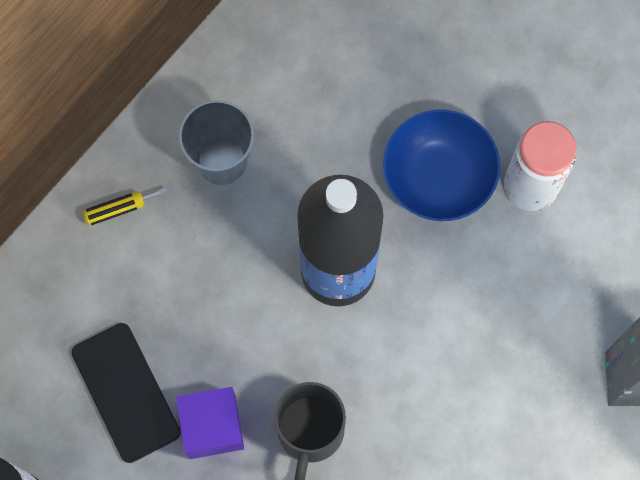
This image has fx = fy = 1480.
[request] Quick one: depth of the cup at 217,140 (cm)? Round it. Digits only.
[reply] 178
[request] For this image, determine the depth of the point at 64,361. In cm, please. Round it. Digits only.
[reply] 171
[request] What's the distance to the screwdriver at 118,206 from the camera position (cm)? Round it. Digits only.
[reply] 174
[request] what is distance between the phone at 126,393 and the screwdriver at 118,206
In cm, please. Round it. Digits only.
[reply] 22
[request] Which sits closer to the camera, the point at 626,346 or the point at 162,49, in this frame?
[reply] point at 626,346
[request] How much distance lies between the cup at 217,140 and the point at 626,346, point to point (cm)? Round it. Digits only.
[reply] 54
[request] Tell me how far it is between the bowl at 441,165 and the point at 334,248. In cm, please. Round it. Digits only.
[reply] 32
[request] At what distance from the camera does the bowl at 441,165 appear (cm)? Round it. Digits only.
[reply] 177
